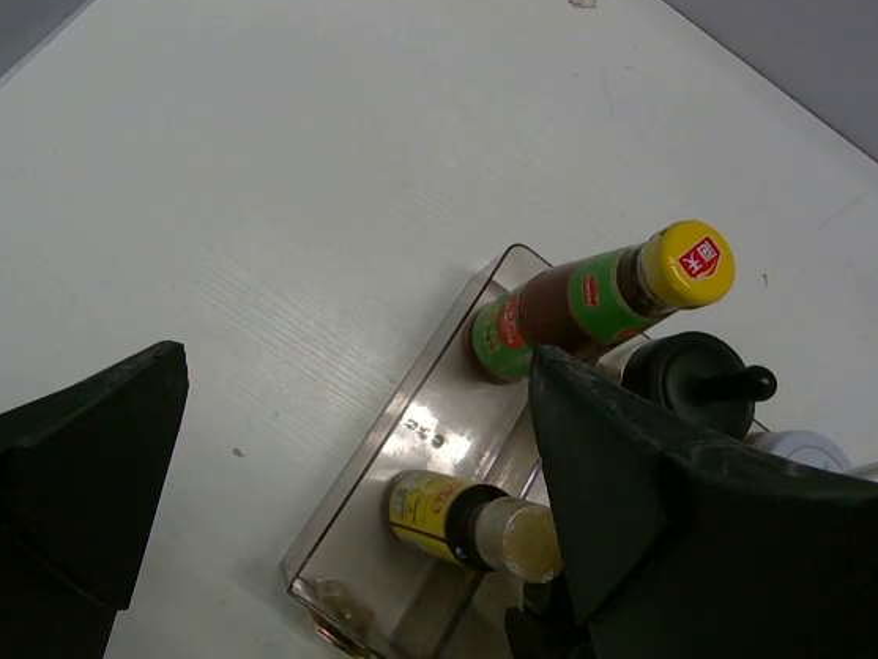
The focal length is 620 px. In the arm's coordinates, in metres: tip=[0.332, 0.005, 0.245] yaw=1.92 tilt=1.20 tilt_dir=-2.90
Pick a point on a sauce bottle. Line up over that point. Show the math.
Sauce bottle: pixel (587, 305)
Going straight down, the gripper lands at: (264, 427)
Gap right in the image ≈ 0.125 m
Gap up in the image ≈ 0.045 m
Image right, in the arm's axes = (cos(yaw), sin(yaw)) = (cos(1.92), sin(1.92)) = (-0.342, 0.940)
Image up, in the arm's axes = (-sin(yaw), cos(yaw)) = (-0.940, -0.342)
Move = gap right · image right + gap up · image up = 0.125 · (-0.342, 0.940) + 0.045 · (-0.940, -0.342) = (-0.085, 0.102) m
Target = tip + move = (0.332, 0.005) + (-0.085, 0.102) = (0.247, 0.107) m
Length of the move = √((-0.085)² + 0.102²) = 0.133 m
Lined up before the move (within 0.02 m)? 0.133 ≥ 0.02, so no
